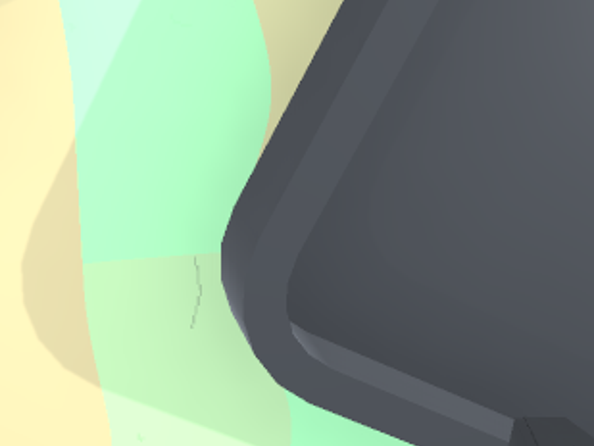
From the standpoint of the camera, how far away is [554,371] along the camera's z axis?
0.21 metres

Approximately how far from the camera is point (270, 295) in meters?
0.17

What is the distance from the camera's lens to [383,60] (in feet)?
0.54

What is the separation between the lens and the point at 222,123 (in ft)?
0.59

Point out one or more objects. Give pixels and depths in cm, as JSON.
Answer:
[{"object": "tray", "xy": [560, 143], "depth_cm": 19.7}]

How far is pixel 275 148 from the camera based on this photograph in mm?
179

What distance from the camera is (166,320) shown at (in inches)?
7.48

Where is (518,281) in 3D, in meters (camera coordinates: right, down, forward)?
(0.043, 0.012, 0.205)

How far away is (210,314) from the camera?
192 millimetres

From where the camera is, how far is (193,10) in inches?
6.81
